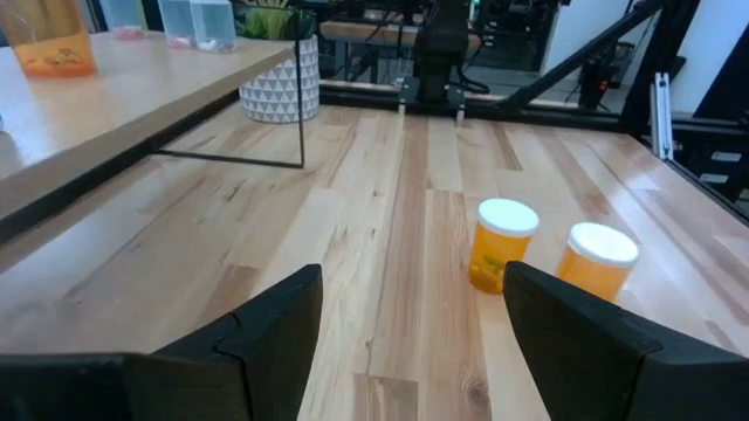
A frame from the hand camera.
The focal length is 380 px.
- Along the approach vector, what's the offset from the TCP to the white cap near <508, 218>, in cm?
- 16.8 cm.
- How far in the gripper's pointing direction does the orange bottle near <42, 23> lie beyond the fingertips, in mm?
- 156 mm.
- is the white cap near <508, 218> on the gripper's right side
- Yes.
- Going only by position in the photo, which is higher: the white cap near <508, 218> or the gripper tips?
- The white cap near <508, 218>.
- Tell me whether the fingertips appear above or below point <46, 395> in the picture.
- Above.
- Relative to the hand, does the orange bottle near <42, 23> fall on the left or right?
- Left.
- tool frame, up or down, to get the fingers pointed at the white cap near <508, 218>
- Down.
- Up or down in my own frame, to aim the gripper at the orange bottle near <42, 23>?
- Up.
